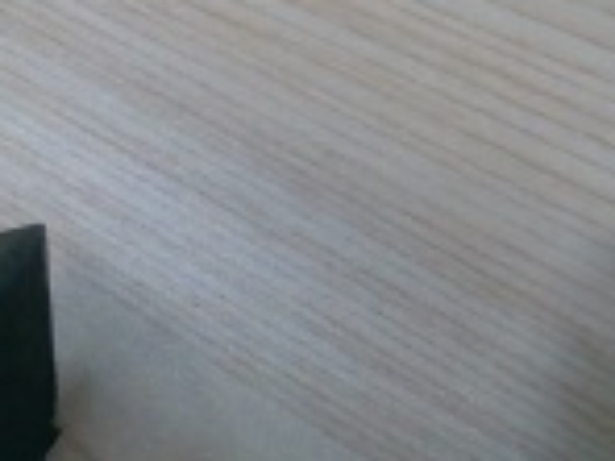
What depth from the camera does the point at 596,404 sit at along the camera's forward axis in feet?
0.35

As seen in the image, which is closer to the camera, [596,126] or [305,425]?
[305,425]

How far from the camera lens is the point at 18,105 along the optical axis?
0.408 feet

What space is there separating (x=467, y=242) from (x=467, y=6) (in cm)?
4.1

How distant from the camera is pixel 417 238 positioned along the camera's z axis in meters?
0.12

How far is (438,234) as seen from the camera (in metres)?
0.12

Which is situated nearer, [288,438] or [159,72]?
[288,438]

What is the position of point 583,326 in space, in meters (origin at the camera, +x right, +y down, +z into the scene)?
(0.033, 0.012, 0.111)

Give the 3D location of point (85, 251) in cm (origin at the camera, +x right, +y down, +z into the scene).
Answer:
(-2.8, 0.3, 11.4)

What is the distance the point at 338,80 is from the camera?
12.9cm

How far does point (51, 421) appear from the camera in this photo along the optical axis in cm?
10.1

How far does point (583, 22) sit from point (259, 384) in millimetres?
73

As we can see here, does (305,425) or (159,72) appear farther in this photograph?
(159,72)

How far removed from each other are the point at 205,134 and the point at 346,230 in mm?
24

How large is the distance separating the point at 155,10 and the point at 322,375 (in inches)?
2.44

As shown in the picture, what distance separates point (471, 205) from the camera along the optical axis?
11.9 centimetres

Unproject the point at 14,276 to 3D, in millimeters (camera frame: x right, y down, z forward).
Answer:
(-26, 4, 77)

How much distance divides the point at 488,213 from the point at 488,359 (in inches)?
0.80

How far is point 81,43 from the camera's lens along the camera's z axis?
131mm

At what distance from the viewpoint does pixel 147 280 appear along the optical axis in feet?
0.37
